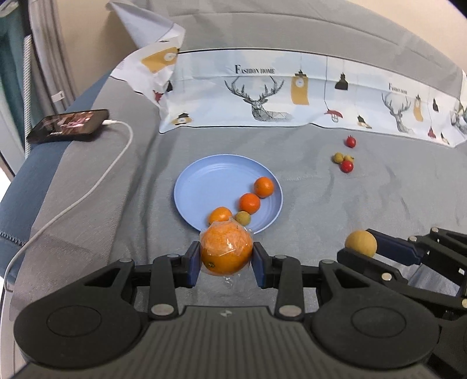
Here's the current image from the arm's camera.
From the image, the width of the bigger orange at (x=226, y=242) is estimated at 3.5 centimetres.
The estimated depth of the phone from the camera is 27.3 centimetres.
The range from the camera to the printed deer cloth is 62.6 centimetres.
